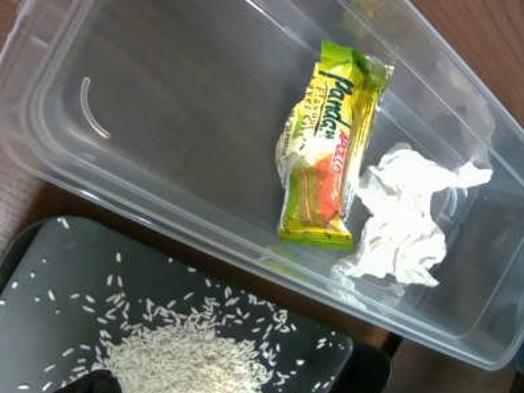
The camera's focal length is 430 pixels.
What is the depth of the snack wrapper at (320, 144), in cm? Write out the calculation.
Actual span ≈ 5.2 cm
Edges: (280, 135), (361, 153)
Span in the image = √((361 − 280)² + (153 − 135)²) = 83 px
Distance = focal length × actual span ÷ span in the image = 430 × 5.2 ÷ 83 = 26.9 cm
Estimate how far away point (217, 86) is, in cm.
25.5
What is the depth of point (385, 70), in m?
0.242
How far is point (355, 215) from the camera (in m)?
0.310
